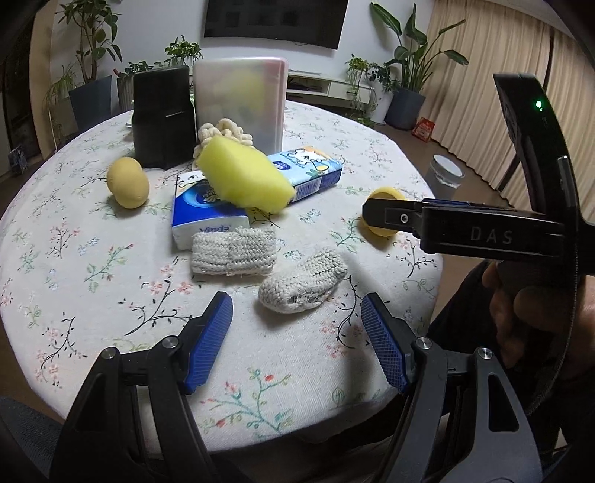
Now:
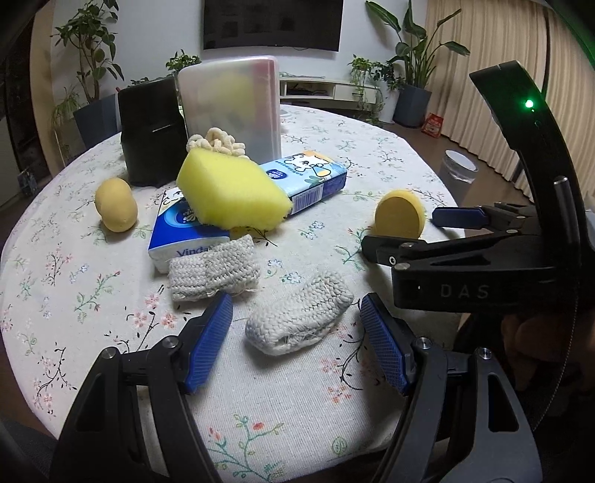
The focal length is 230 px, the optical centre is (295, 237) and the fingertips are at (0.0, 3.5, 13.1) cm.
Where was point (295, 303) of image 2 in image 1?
[301, 271]
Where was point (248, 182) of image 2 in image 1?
[261, 170]
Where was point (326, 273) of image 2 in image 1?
[326, 249]
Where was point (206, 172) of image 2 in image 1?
[230, 158]
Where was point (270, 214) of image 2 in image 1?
[278, 199]
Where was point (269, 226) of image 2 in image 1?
[274, 210]
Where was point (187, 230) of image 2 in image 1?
[208, 210]
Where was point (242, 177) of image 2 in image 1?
[256, 165]
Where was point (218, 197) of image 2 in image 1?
[237, 181]
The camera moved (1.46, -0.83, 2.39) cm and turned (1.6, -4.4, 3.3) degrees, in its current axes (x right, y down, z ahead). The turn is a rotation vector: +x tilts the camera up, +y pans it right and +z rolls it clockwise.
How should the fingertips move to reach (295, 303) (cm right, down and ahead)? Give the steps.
Same point in image 1: (301, 271)
Lens distortion: small
Without the rotation = (301, 271) rotated by (-1.6, 4.4, -3.3) degrees = (321, 277)
Shift in x = 321 - 295 = 26 px
Pixels from centre = 321 - 295 = 26 px
Depth = (focal length · move right - pixels from centre · move ahead) / shift = (230 · 1.46 - 26 · 2.39) / 26 = (335.8 - 62.14) / 26 = 273.66 / 26 = 10.5 cm
Right of the camera = (x - centre x) · depth / focal length = (295 - 295) · 10.5 / 230 = 0.0 cm
Down from the camera = (y - centre y) · depth / focal length = (303 - 237) · 10.5 / 230 = 3.0 cm
Offset = (right, down, depth) - fingertips = (0.0, 3.0, 10.5) - (0.0, 3.5, 13.1) = (0.0, -0.5, -2.6) cm
Would closing now pinch that exact spot? maybe
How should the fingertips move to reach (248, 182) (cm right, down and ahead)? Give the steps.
Same point in image 1: (261, 170)
Lens distortion: small
Without the rotation = (261, 170) rotated by (-1.6, 4.4, -3.3) degrees = (276, 179)
Shift in x = 276 - 248 = 28 px
Pixels from centre = 276 - 295 = -19 px
Depth = (focal length · move right - pixels from centre · move ahead) / shift = (230 · 1.46 - (-19) · 2.39) / 28 = (335.8 - (-45.41)) / 28 = 381.21 / 28 = 13.6 cm
Right of the camera = (x - centre x) · depth / focal length = (248 - 295) · 13.6 / 230 = -2.8 cm
Down from the camera = (y - centre y) · depth / focal length = (182 - 237) · 13.6 / 230 = -3.3 cm
Offset = (right, down, depth) - fingertips = (-2.8, -3.3, 13.6) - (0.0, 3.5, 13.1) = (-2.8, -6.8, 0.5) cm
Would closing now pinch that exact spot? no
